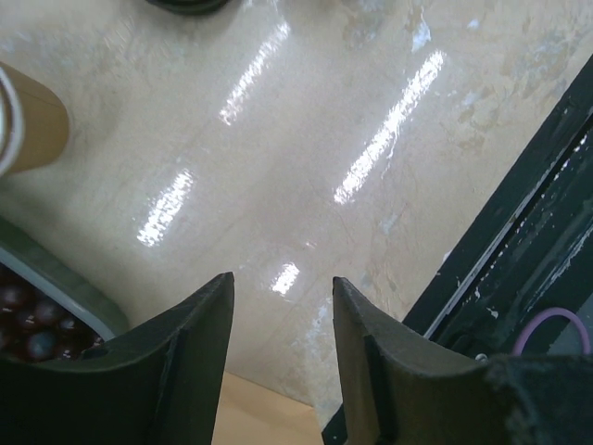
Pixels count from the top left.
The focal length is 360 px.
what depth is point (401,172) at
Roughly 32.0 cm.
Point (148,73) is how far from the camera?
Roughly 27.9 cm.
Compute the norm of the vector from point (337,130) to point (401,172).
Roughly 6.9 cm.
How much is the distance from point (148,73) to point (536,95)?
Roughly 33.3 cm.
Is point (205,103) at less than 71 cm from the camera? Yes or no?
Yes.
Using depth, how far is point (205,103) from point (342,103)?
Roughly 11.2 cm.
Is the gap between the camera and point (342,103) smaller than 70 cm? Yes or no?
Yes.
